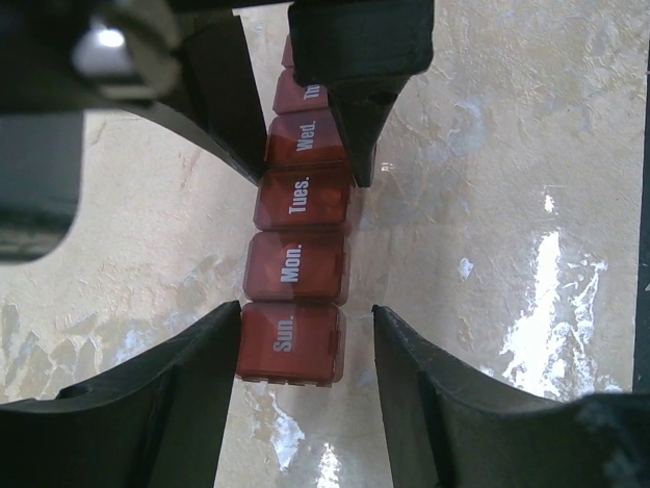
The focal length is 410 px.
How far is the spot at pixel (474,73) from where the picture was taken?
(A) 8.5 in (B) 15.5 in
(A)
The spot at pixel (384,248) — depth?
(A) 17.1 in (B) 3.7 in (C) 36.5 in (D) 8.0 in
(D)
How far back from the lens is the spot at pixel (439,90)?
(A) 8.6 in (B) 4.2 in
(A)
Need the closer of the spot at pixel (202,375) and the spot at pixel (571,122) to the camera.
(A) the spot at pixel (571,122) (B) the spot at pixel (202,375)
(B)
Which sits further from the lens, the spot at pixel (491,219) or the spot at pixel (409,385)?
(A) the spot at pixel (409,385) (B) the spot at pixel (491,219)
(B)
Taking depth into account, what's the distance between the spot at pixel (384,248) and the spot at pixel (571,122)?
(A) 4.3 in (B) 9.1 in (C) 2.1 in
(A)
